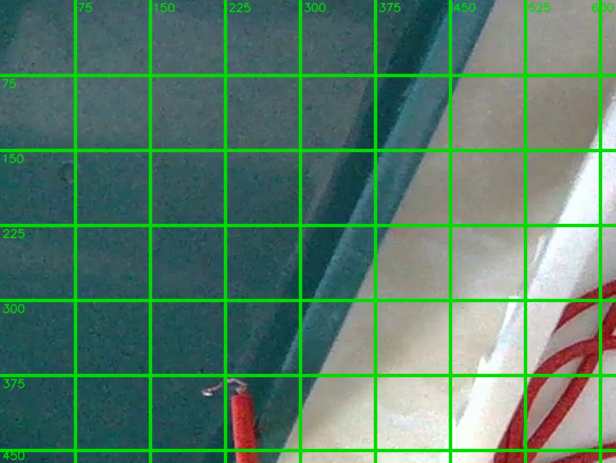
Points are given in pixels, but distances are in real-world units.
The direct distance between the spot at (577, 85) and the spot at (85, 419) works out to 150 mm.
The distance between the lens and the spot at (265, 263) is 164 mm.
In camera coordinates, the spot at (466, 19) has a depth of 100 mm.
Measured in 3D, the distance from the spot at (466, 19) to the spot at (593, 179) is 30 mm.
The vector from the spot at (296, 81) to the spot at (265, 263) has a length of 46 mm.
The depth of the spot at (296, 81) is 166 mm.
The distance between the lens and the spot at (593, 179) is 98 mm.
